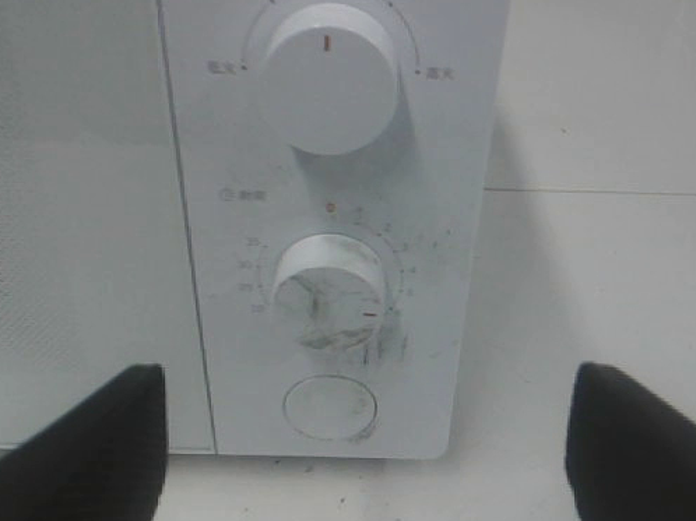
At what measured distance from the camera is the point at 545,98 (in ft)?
2.12

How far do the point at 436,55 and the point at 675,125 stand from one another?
1.597 ft

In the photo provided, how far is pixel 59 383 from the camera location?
0.27 meters

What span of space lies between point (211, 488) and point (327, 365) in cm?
8.3

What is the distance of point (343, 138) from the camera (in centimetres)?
18.6

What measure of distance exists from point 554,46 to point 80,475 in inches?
30.49

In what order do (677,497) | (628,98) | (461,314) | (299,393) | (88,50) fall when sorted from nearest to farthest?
(677,497), (88,50), (461,314), (299,393), (628,98)

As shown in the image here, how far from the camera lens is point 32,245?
233 mm

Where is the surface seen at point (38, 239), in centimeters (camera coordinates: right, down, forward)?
(-10.1, -0.7, 23.2)

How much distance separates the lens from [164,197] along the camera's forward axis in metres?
0.22

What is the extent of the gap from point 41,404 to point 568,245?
31.7 cm

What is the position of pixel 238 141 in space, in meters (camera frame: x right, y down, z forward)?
(-0.032, -0.035, 0.207)

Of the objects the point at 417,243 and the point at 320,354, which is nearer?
the point at 417,243

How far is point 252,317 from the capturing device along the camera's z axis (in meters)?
0.25

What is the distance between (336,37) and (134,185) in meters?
0.08

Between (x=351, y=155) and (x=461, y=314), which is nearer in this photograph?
(x=351, y=155)

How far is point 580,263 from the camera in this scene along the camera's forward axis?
42.9 cm

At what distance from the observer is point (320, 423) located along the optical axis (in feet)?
0.91

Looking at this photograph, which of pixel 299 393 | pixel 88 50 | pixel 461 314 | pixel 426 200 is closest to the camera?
pixel 88 50

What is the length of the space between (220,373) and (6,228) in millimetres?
88

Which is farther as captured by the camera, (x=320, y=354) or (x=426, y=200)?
(x=320, y=354)

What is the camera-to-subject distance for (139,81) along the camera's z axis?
0.20 m

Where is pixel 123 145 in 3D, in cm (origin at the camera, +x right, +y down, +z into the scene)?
(-6.7, -3.4, 21.0)
